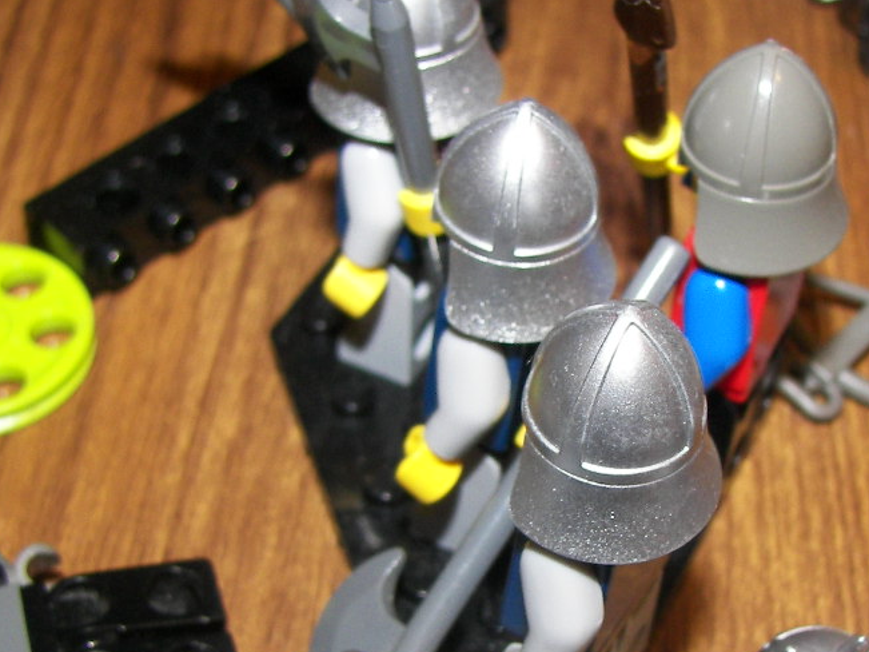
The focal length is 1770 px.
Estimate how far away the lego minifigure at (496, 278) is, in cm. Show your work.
Edge pixels: (504, 105), (450, 493)
Physical size: about 3.4 cm
Size in the image = sqrt((504 - 450)^2 + (493 - 105)^2) = 392 px
Distance from the camera = focal length * physical size / size in the image = 1770 * 3.4 / 392 = 15.4 cm
